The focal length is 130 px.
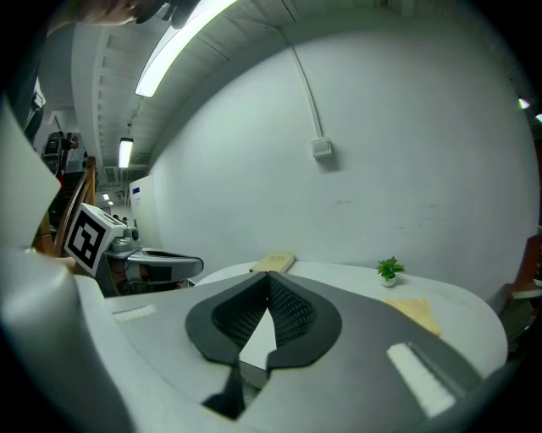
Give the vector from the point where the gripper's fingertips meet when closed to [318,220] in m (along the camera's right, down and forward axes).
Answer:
(0.251, -0.009, 0.521)

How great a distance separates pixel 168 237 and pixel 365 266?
263.4 centimetres

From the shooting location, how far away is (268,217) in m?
0.778

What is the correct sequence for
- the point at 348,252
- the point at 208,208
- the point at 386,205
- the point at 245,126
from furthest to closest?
the point at 208,208
the point at 245,126
the point at 348,252
the point at 386,205

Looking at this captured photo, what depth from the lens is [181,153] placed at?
1.274m

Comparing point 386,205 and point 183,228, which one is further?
point 183,228

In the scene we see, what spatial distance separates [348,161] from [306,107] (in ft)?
1.228

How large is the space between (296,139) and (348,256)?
669 millimetres

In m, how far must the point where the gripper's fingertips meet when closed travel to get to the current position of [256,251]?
0.794

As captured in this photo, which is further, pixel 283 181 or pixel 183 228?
pixel 183 228

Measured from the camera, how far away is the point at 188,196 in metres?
1.263

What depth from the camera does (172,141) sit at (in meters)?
1.425

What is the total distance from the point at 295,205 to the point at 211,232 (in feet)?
2.756

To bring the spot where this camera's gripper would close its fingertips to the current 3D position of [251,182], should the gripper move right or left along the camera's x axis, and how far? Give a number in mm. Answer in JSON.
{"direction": "left", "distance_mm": 115}

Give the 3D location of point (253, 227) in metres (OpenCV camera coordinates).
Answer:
(-0.116, 0.103, 0.844)

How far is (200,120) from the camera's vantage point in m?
1.036

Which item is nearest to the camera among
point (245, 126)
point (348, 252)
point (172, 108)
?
point (348, 252)

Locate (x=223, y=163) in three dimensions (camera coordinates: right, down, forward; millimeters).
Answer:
(-369, -372, 919)

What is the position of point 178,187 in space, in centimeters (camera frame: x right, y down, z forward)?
(-116.6, -30.7, 139.0)

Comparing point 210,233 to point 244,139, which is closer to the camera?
point 244,139

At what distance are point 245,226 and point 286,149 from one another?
1.856 feet

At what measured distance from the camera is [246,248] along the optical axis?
90.7 centimetres

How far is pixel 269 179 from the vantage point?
737mm

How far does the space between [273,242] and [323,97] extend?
877mm

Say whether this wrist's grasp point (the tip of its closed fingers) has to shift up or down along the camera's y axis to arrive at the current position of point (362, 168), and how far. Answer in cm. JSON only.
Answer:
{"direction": "up", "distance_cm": 24.9}

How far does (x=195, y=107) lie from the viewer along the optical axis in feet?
3.543

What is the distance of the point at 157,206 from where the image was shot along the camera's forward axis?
2010 mm
